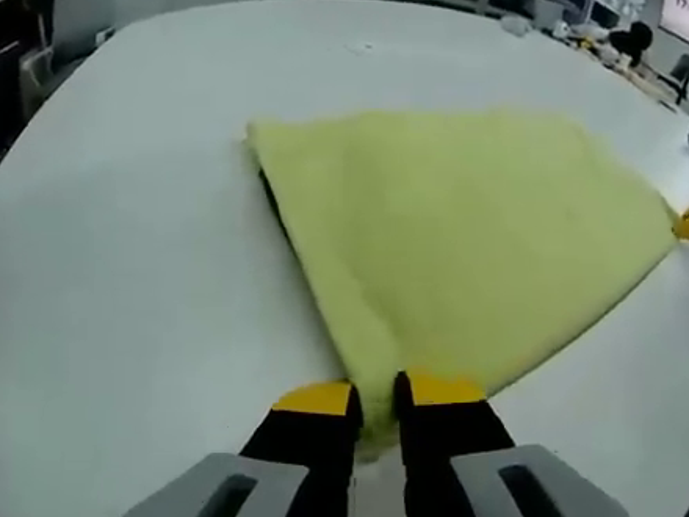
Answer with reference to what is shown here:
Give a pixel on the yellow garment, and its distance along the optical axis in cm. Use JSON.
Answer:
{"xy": [456, 227], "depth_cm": 17.9}

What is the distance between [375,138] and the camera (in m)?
0.235

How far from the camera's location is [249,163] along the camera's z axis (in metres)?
0.213

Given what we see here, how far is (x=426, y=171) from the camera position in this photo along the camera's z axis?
214 millimetres

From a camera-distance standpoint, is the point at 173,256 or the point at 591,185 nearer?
the point at 173,256

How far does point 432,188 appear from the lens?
20.0cm

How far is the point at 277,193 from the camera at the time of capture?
17.9 cm

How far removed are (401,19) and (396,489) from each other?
80.5cm

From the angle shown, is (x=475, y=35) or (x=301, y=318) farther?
(x=475, y=35)

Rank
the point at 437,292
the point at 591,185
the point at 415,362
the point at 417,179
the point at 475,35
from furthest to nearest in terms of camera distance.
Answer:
1. the point at 475,35
2. the point at 591,185
3. the point at 417,179
4. the point at 437,292
5. the point at 415,362

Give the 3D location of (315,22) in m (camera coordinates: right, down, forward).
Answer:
(-0.060, -0.430, 0.500)

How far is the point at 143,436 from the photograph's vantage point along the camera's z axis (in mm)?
104

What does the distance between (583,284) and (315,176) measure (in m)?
0.177

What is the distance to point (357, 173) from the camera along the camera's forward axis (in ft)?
0.663

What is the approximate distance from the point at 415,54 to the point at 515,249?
37.6 cm

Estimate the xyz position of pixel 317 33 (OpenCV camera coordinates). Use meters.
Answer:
(-0.049, -0.358, 0.446)

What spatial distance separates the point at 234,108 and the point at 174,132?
59mm

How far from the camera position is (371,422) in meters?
0.113
